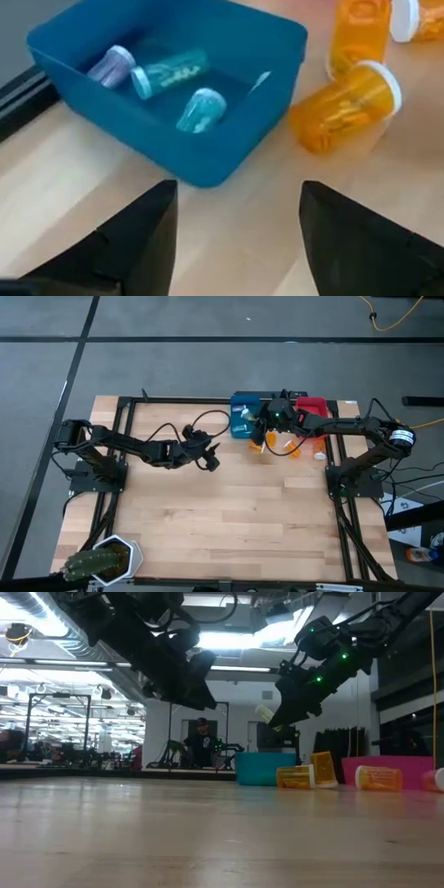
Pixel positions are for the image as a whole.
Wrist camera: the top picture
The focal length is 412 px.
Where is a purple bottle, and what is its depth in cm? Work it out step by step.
Location: (108, 64)
Opposite edges: (102, 58), (124, 77)
Apparent size = sqrt((124 - 102)^2 + (77 - 58)^2) = 29 px
Actual size: about 2.6 cm
Depth = focal length * actual size / apparent size = 412 * 2.6 / 29 = 36.9 cm
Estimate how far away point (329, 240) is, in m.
0.088
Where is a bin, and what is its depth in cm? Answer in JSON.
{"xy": [227, 150], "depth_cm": 26.3}
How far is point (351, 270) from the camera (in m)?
0.078
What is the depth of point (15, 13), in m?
2.270
